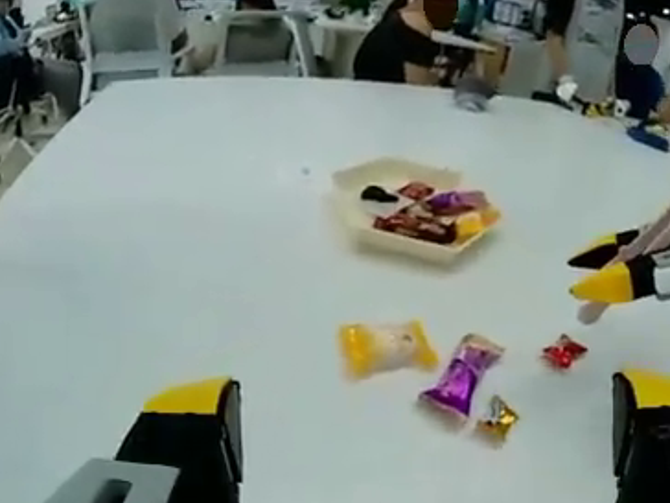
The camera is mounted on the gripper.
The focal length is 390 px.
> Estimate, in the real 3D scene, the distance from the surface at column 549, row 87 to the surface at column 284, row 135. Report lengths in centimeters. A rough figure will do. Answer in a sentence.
I'd say 121 centimetres.
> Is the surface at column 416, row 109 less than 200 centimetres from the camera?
yes
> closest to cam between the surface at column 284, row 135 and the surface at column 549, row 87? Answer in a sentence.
That's the surface at column 284, row 135.
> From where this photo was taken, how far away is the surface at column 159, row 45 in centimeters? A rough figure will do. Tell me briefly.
Roughly 148 centimetres.
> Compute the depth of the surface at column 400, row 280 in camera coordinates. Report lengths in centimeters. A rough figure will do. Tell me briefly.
Roughly 39 centimetres.
